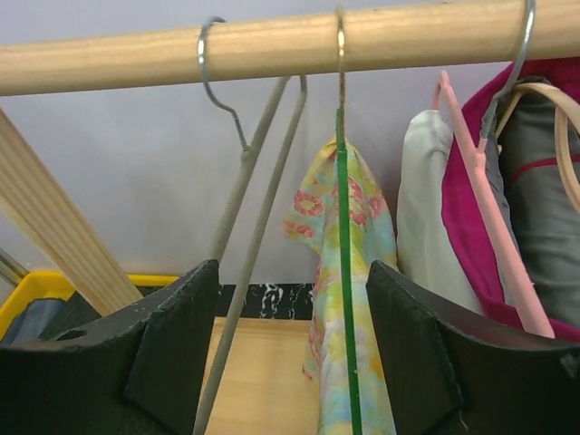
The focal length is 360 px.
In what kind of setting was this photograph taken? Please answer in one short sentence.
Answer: It shows a clothes rack with hangers in front of a plain, pale wall.
which is deeper the wooden rail seen at column 273, row 46 or point column 75, row 271
Reply in plain English.
Answer: Point column 75, row 271, it's more distant.
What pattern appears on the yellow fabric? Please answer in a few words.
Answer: A pink floral pattern.
From the camera's point of view, which is nearer: point column 101, row 110 or point column 144, row 210? Reply in plain English.
Answer: point column 101, row 110
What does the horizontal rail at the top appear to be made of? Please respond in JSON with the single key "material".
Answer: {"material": "wood"}
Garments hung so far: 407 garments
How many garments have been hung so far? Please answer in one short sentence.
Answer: So far, 407 garments have been hung.
Need depth of point column 328, row 416 from the camera. (in inches) Reply in plain English.
Answer: I'd say 9.6 in.
Verify: point column 189, row 263 has smaller depth from the camera than point column 307, row 23.
Answer: No
